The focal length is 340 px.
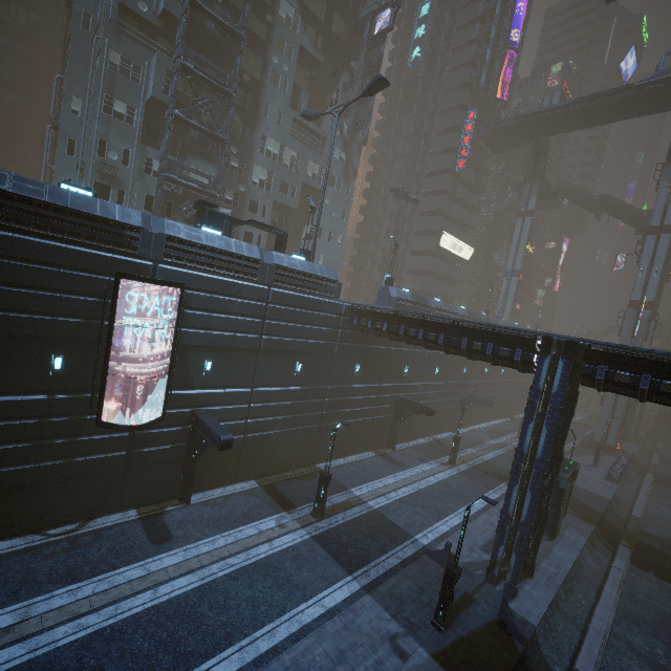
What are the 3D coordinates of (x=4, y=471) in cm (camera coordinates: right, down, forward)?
(-1266, 520, 1284)

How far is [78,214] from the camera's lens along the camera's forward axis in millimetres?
13273

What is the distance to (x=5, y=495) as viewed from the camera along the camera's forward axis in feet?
43.2

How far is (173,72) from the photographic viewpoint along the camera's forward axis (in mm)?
24281

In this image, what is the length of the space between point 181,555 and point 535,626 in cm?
1512

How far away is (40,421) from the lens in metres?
13.3

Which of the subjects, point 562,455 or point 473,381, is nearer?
point 562,455

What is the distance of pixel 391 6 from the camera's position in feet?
107

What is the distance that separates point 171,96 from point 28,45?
38.3m

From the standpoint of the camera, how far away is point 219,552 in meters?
14.8

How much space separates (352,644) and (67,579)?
10.6 meters

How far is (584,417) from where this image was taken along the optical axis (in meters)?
62.9

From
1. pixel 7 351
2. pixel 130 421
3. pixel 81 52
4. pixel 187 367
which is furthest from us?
pixel 81 52

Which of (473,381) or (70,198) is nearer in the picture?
(70,198)

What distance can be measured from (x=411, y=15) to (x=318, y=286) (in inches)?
2482

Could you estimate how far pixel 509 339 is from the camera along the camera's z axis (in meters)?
16.0

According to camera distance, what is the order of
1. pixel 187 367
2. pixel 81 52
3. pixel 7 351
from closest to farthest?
1. pixel 7 351
2. pixel 187 367
3. pixel 81 52

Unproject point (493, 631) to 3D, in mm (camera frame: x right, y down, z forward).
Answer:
(6290, 11808, 13375)

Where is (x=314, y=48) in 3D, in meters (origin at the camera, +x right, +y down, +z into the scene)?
(-2.16, -28.87, 33.78)

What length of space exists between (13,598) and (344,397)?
18589 millimetres

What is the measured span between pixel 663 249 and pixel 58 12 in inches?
3115

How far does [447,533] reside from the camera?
19.3 meters
